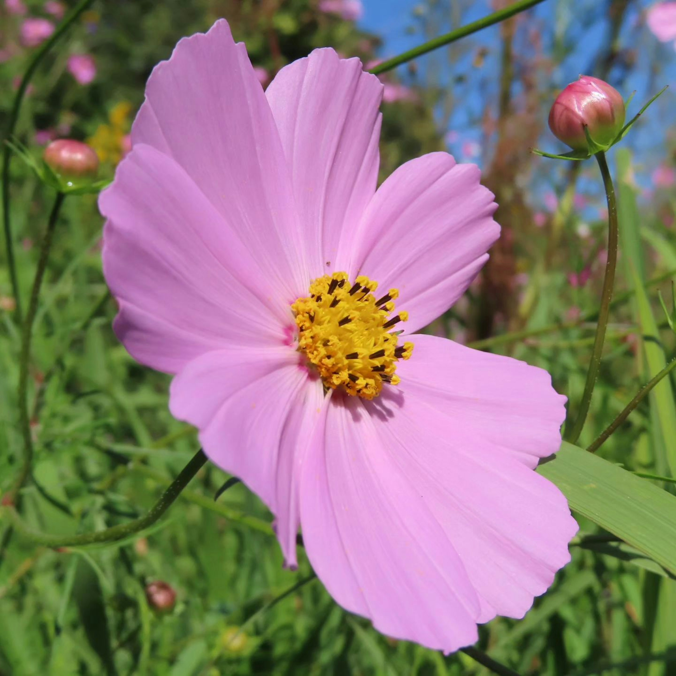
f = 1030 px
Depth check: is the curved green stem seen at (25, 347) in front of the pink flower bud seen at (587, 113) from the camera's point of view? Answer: no
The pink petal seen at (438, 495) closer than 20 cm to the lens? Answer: yes
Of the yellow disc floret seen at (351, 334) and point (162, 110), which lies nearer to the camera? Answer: point (162, 110)
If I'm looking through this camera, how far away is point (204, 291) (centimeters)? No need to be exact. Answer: approximately 13 cm
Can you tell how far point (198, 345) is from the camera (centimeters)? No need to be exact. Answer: approximately 12 cm
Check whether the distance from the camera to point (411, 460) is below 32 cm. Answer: yes
